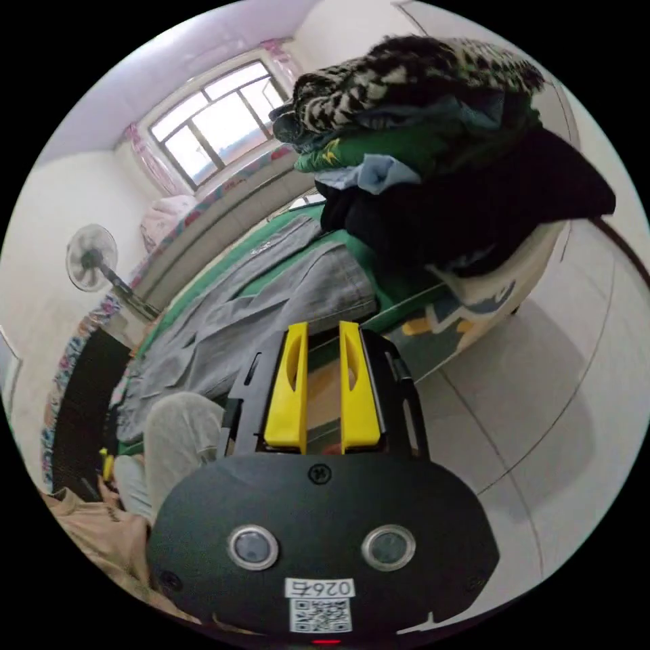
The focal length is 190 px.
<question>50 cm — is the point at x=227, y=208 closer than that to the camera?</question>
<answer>no</answer>
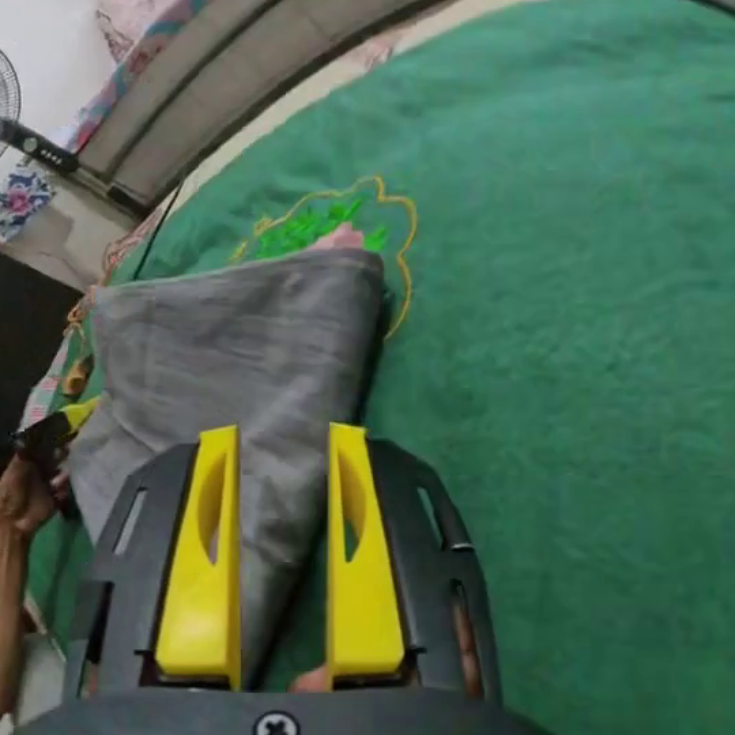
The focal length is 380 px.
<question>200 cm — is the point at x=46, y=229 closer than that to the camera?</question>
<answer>yes</answer>
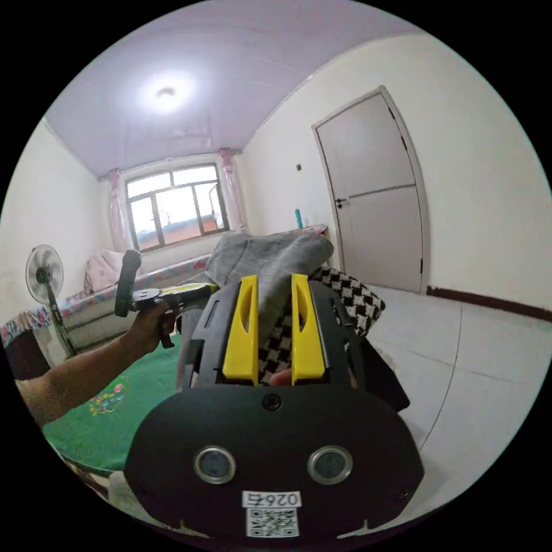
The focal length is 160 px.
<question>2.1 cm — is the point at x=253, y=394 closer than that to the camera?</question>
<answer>no</answer>
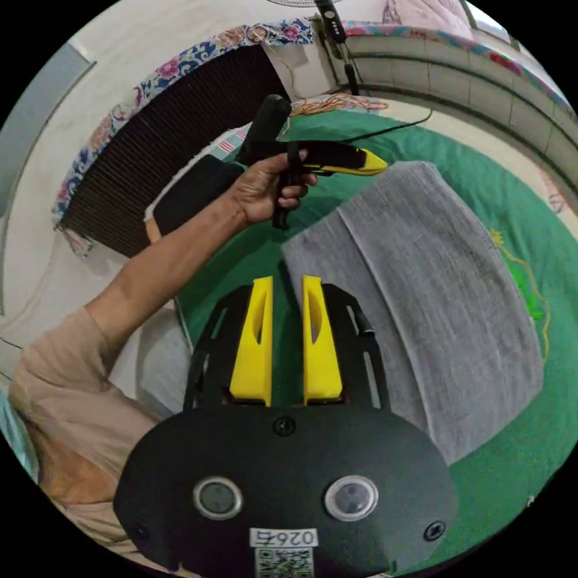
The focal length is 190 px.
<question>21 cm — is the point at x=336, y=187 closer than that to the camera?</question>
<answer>no</answer>
